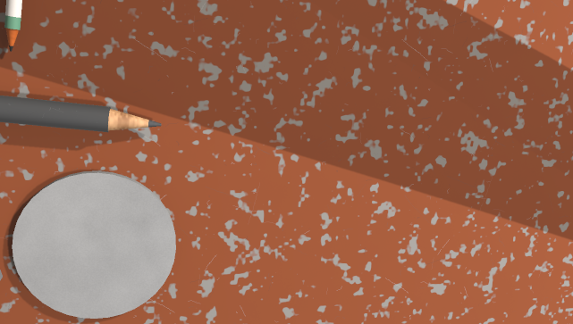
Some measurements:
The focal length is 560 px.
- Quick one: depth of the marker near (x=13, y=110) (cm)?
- The marker near (x=13, y=110) sits 27.5cm from the camera.
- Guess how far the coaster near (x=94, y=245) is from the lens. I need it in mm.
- Measured from the camera, the coaster near (x=94, y=245) is 311mm away.
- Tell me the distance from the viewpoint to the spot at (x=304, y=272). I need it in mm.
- The camera sees the spot at (x=304, y=272) at a depth of 348mm.
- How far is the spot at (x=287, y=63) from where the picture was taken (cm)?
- From the viewpoint of this photo, the spot at (x=287, y=63) is 31.1cm away.
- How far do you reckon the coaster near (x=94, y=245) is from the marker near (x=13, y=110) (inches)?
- From the coaster near (x=94, y=245) to the marker near (x=13, y=110) it is 3.4in.
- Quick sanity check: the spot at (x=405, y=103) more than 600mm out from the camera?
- no
